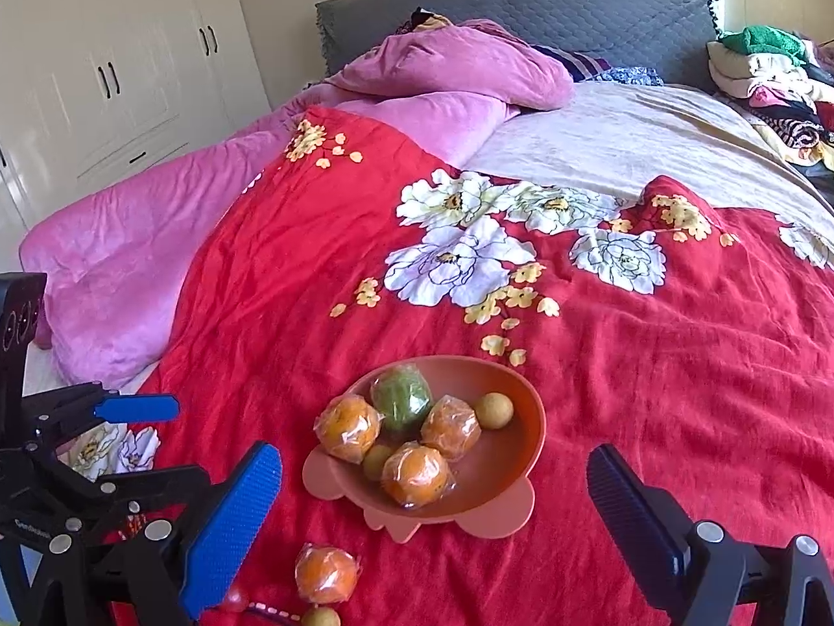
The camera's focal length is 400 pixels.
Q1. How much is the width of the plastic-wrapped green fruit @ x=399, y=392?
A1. approximately 3.9 cm

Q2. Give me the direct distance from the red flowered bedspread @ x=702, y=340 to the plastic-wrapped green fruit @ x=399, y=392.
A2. approximately 24.3 cm

